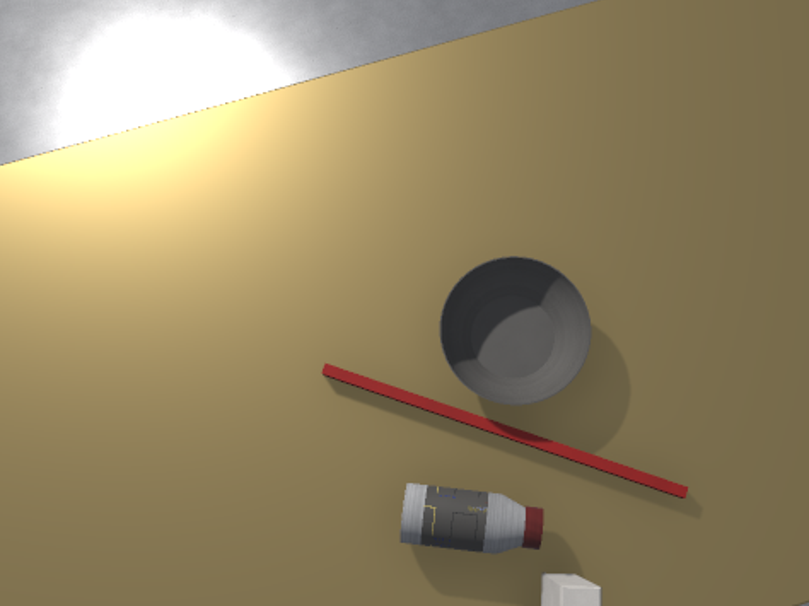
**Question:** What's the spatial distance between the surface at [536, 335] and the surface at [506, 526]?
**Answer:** 153mm

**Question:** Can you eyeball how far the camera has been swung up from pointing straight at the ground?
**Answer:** 13 deg

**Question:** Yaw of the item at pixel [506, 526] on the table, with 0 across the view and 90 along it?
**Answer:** 7 deg

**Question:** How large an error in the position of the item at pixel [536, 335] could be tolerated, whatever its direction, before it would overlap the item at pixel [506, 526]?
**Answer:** 66mm

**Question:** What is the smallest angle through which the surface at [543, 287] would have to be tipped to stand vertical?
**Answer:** 43 deg

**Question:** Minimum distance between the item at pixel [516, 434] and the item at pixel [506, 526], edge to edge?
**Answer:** 42mm

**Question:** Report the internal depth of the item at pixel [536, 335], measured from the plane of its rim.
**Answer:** 30mm

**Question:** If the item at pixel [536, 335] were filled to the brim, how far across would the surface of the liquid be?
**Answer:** 113mm

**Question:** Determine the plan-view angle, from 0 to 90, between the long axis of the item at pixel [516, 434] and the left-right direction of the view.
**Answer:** 20 deg

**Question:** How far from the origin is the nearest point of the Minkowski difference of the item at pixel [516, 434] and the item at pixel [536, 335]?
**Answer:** 19mm

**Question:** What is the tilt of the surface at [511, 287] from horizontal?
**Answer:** 41 deg

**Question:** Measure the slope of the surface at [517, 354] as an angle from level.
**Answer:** 0 deg

